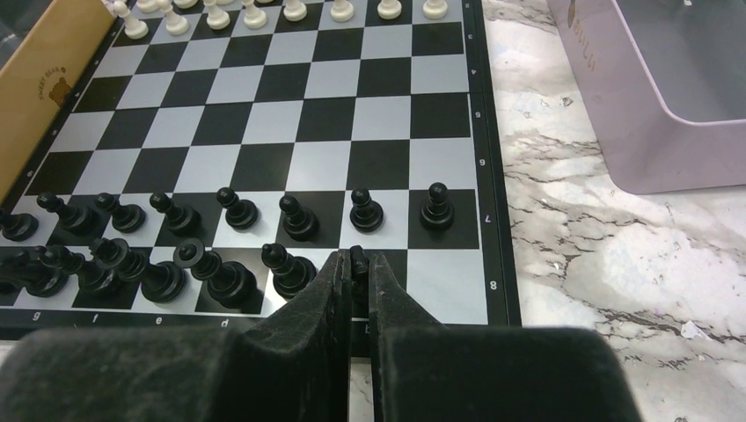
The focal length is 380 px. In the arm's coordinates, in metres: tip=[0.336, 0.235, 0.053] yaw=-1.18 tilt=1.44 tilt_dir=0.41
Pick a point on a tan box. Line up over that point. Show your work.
Tan box: pixel (45, 66)
Going straight down, the gripper lands at: (368, 282)
Gap right in the picture: about -0.209 m
Gap up in the picture: about 0.148 m
Picture right, in the arm's axes = (cos(yaw), sin(yaw)) = (cos(-1.18), sin(-1.18)) = (0.381, -0.925)
Picture up, in the arm's axes = (-sin(yaw), cos(yaw)) = (0.925, 0.381)
Move = gap right * picture right + gap up * picture up = -0.209 * (0.381, -0.925) + 0.148 * (0.925, 0.381) = (0.057, 0.250) m
New position = tip + move = (0.336, 0.235) + (0.057, 0.250) = (0.393, 0.485) m
Length of the move = sqrt(0.057^2 + 0.250^2) = 0.256 m
Lined up to begin with (within 0.02 m)? 0.256 >= 0.02, so no
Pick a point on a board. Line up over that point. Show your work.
Board: pixel (314, 107)
Going straight down, the gripper lands at: (368, 282)
Gap right in the picture: about -0.032 m
Gap up in the picture: about 0.107 m
Picture right, in the arm's axes = (cos(yaw), sin(yaw)) = (cos(-1.18), sin(-1.18)) = (0.381, -0.925)
Picture up, in the arm's axes = (-sin(yaw), cos(yaw)) = (0.925, 0.381)
Move = gap right * picture right + gap up * picture up = -0.032 * (0.381, -0.925) + 0.107 * (0.925, 0.381) = (0.087, 0.070) m
New position = tip + move = (0.336, 0.235) + (0.087, 0.070) = (0.423, 0.305) m
Length of the move = sqrt(0.087^2 + 0.070^2) = 0.112 m
Lined up to begin with (within 0.02 m)? 0.112 >= 0.02, so no
